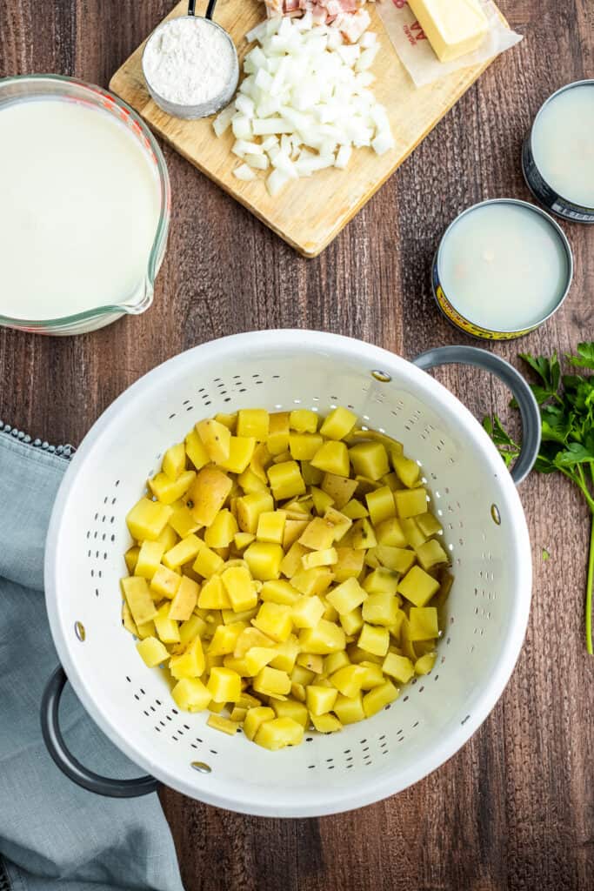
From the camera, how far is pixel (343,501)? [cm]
The distance from the camera to pixel (343,501) is 69.0 cm.
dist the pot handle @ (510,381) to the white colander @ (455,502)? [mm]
The Euclidean distance from the pot handle @ (510,381) to the white colander @ (455,502) measures 75 mm.
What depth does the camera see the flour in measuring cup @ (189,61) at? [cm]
In this image, the depth of the flour in measuring cup @ (189,61) is roughly 70.7 cm.
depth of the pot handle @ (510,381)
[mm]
Looking through the camera, the pot handle @ (510,381) is about 631 mm away.
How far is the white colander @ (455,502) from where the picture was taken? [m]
The white colander @ (455,502) is at a depth of 0.662 m.
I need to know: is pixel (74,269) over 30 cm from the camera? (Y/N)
Y
